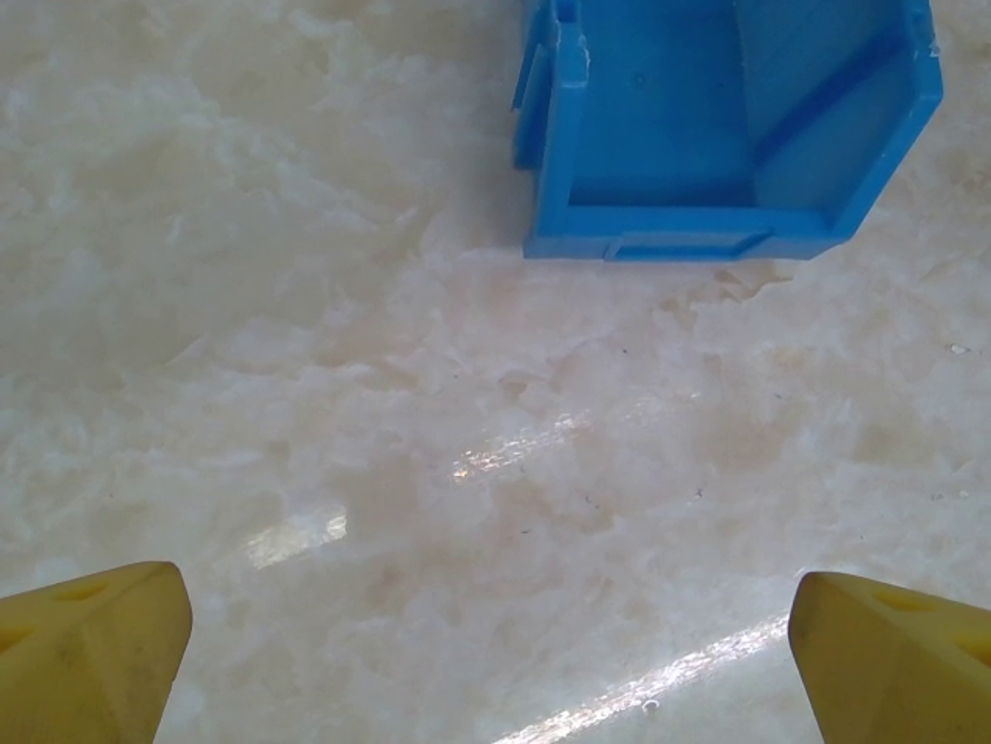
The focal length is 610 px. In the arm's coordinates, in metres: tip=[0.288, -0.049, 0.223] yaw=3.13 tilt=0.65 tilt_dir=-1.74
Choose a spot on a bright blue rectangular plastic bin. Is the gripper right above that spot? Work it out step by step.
Bright blue rectangular plastic bin: at (692, 130)
Spot straight below the gripper: (437, 525)
Offset right in the picture ≈ 0.141 m
Offset up in the picture ≈ 0.220 m
Picture right, in the arm's axes = (cos(yaw), sin(yaw)) = (cos(3.13), sin(3.13)) = (-1.000, 0.012)
Picture up, in the arm's axes = (-sin(yaw), cos(yaw)) = (-0.012, -1.000)
Move = offset right × picture right + offset up × picture up = 0.141 × (-1.000, 0.012) + 0.220 × (-0.012, -1.000) = (-0.144, -0.218) m
Target = tip + move = (0.288, -0.049) + (-0.144, -0.218) = (0.144, -0.267) m
Length of the move = √((-0.144)² + (-0.218)²) = 0.261 m
Lined up (within 0.02 m)? 0.261 ≥ 0.02, so no
